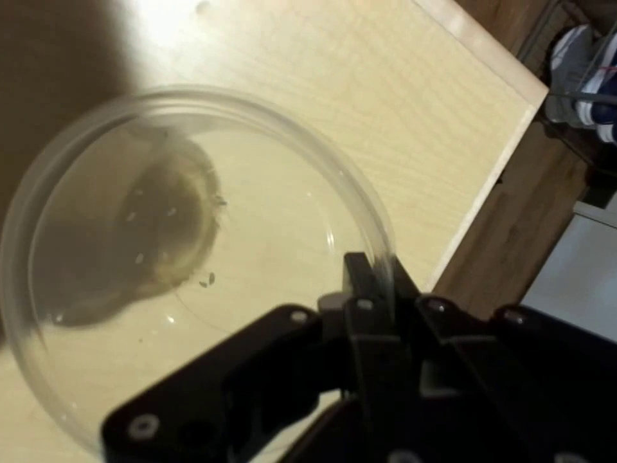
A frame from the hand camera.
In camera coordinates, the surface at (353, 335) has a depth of 108 mm.
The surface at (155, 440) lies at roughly 80 mm from the camera.
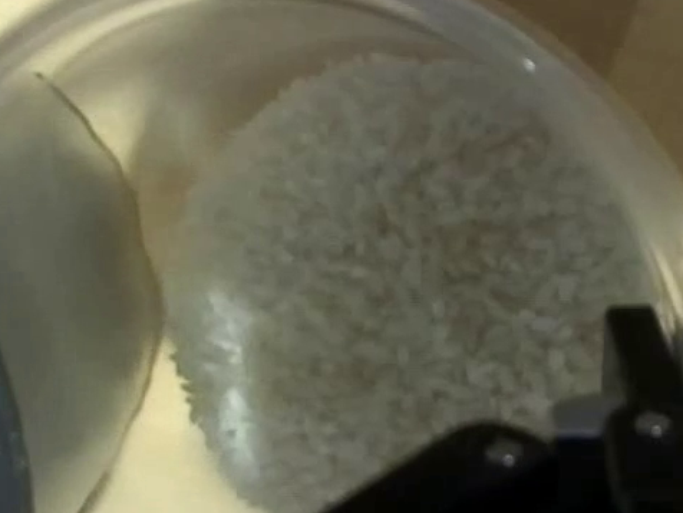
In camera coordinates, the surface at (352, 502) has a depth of 111 mm.
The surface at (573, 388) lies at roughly 190 mm from the camera.
